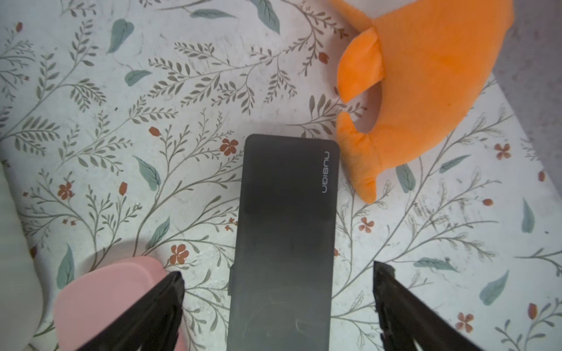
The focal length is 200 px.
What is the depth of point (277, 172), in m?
0.140
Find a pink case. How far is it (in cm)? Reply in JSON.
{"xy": [90, 302], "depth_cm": 15.2}
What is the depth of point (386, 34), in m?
0.126
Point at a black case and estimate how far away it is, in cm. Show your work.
Position in the image: (279, 289)
Endpoints: (236, 242), (333, 248)
Size in pixels = √((333 − 236)² + (248 − 242)²) = 97 px
Actual size ≈ 6.8 cm
Depth = focal length × actual size ÷ size in pixels = 200 × 6.8 ÷ 97 = 14.0 cm
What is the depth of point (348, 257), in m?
0.160
